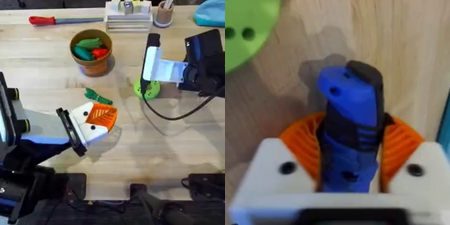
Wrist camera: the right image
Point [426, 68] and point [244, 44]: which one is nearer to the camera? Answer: point [244, 44]
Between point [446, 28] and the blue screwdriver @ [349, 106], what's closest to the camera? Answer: the blue screwdriver @ [349, 106]
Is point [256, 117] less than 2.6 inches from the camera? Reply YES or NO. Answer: NO
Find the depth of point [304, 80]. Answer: 6.6 inches
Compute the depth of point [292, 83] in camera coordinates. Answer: 6.3 inches
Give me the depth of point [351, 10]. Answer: 6.4 inches
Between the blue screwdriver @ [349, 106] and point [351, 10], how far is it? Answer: 2.8 inches
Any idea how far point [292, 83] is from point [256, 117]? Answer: 1.3 inches
